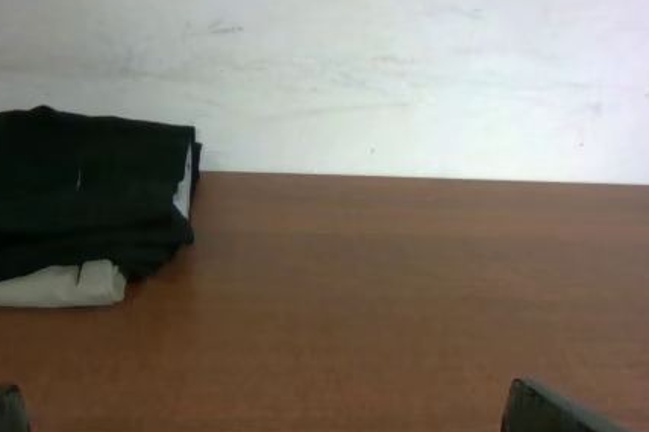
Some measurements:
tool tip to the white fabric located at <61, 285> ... 31.5 centimeters
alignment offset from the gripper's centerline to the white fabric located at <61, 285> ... left 15.7 centimeters and down 12.5 centimeters
